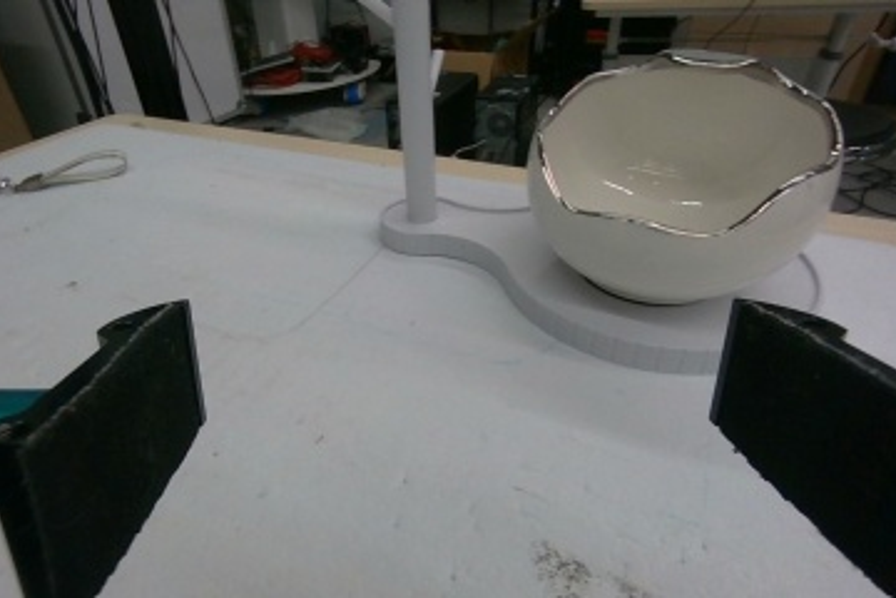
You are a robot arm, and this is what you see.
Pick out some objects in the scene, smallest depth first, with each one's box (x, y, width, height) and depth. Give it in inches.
- white ceramic bowl: [528, 52, 313, 252], 12.2 in
- white stand: [381, 2, 440, 372], 12.8 in
- silver carabiner strap: [12, 150, 115, 42], 19.2 in

